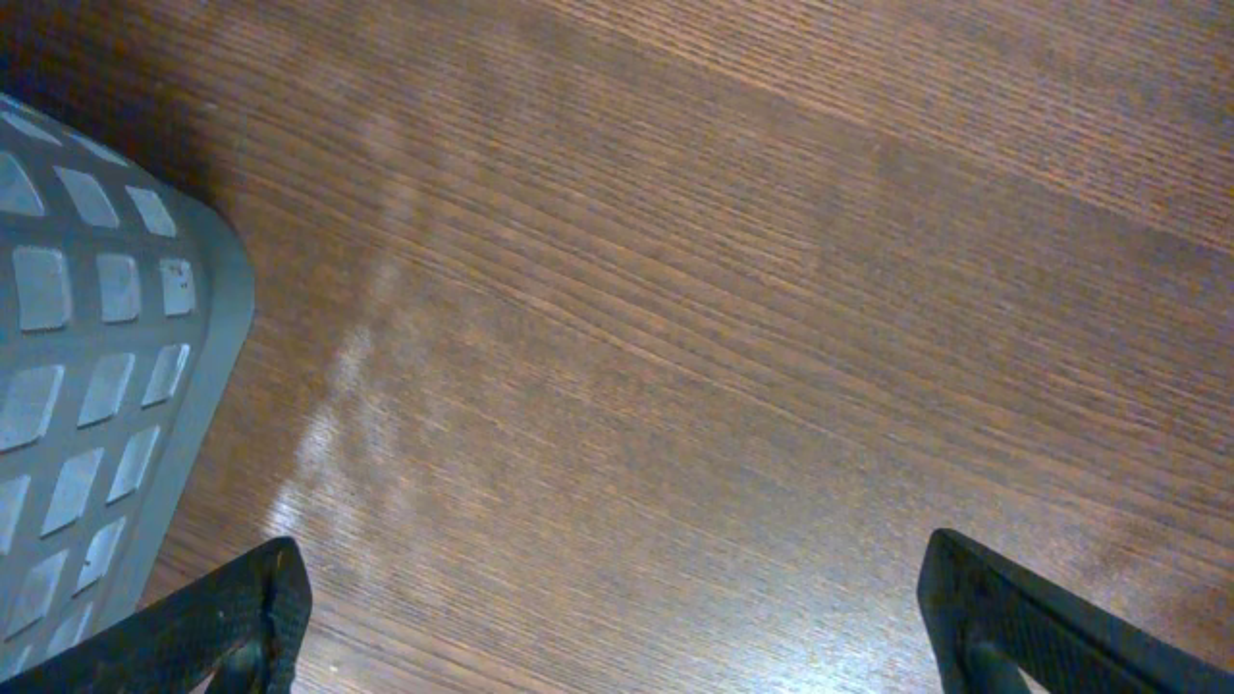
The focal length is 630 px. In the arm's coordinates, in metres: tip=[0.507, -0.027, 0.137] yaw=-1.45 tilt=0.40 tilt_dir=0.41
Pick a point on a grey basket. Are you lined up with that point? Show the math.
Grey basket: at (126, 272)
Going straight down, the gripper lands at: (660, 409)
Error right in the image ~ -0.149 m
Error up in the image ~ 0.047 m
Image right, in the arm's axes = (cos(yaw), sin(yaw)) = (cos(-1.45), sin(-1.45)) = (0.121, -0.993)
Image up, in the arm's axes = (-sin(yaw), cos(yaw)) = (0.993, 0.121)
Move = error right * image right + error up * image up = -0.149 * (0.121, -0.993) + 0.047 * (0.993, 0.121) = (0.029, 0.154) m
Goal = tip + move = (0.507, -0.027) + (0.029, 0.154) = (0.536, 0.127) m
Length of the move = sqrt(0.029**2 + 0.154**2) = 0.157 m
Lined up (within 0.02 m)? 0.157 >= 0.02, so no
